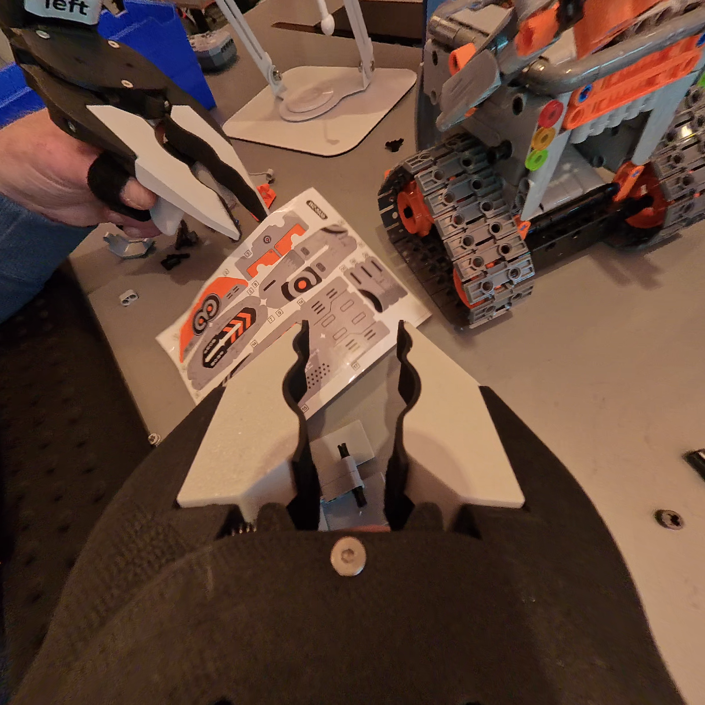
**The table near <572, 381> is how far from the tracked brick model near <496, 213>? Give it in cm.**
roughly 10.0 centimetres

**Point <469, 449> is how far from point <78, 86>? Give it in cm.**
roughly 28.0 centimetres

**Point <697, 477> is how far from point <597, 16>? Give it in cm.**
roughly 17.9 centimetres

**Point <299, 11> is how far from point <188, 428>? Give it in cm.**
roughly 83.2 centimetres

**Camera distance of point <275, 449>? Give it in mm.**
roughly 72 millimetres

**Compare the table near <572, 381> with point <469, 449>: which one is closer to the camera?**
point <469, 449>

